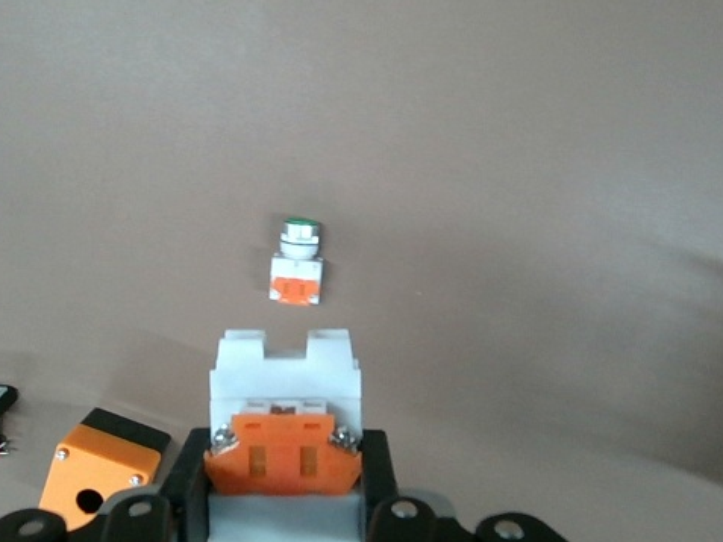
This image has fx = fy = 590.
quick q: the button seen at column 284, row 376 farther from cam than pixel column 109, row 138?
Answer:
No
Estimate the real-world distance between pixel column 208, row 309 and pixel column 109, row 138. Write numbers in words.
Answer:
Fifteen centimetres
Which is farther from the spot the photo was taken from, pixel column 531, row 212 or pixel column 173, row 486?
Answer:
Pixel column 531, row 212
